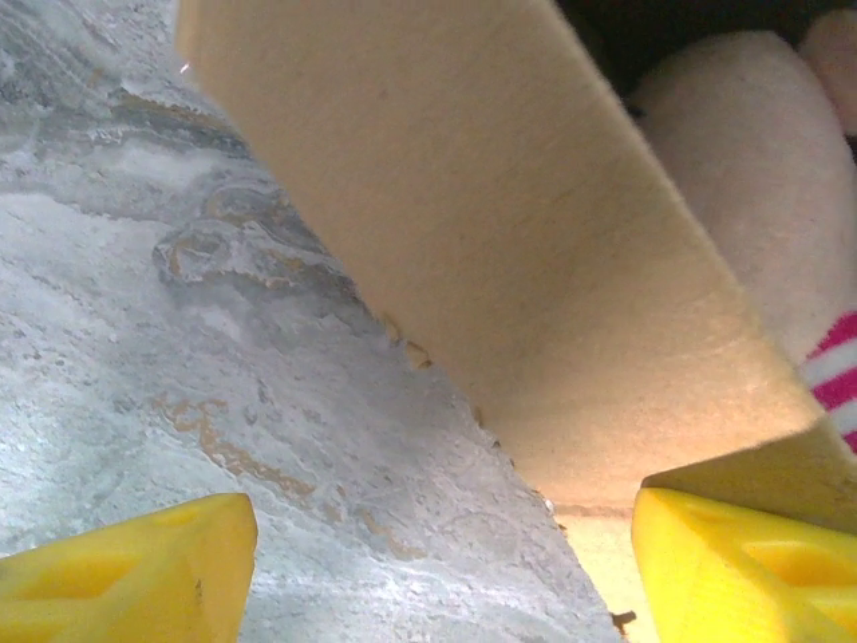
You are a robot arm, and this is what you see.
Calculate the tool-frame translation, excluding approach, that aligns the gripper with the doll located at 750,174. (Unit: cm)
Right by 6.9 cm, up by 5.1 cm
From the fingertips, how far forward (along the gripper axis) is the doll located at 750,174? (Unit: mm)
52 mm
